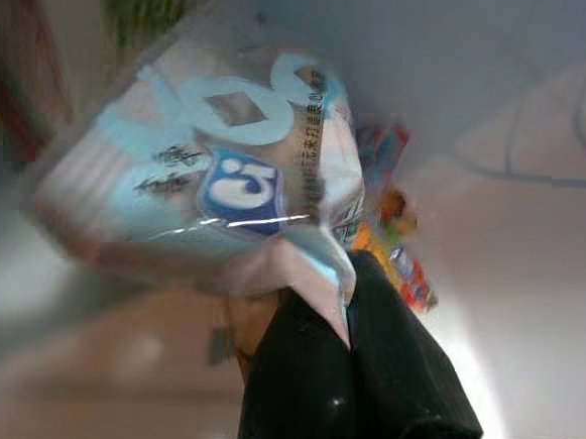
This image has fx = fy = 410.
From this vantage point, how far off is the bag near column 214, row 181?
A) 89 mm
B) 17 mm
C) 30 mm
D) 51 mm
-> A)
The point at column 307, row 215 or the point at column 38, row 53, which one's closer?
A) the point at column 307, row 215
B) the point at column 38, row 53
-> A)
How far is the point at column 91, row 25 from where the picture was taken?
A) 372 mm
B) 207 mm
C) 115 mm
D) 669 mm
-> C)
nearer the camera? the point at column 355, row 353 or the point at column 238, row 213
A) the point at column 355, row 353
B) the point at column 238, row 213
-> A)
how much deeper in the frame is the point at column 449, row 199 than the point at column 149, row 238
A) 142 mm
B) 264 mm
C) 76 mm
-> B)
